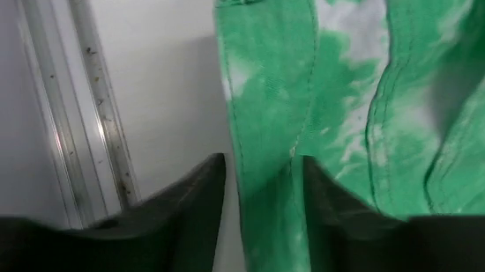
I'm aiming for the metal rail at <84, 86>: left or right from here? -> Left
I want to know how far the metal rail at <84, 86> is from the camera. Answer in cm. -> About 20.0 cm
